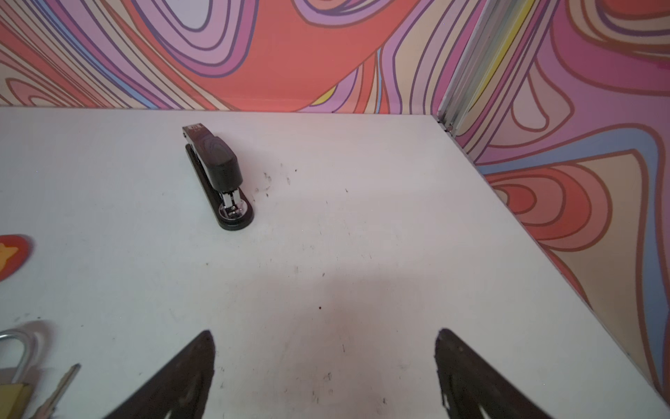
**Question:** how far do the fingers have to go forward to get to the key @ x=54, y=399
**Answer:** 0.023 m.

**Question:** you need to point at the key @ x=54, y=399 - up or down in your camera picture?
**Answer:** Down.

**Question:** The key @ x=54, y=399 left of the gripper? (yes/no)
**Answer:** Yes.

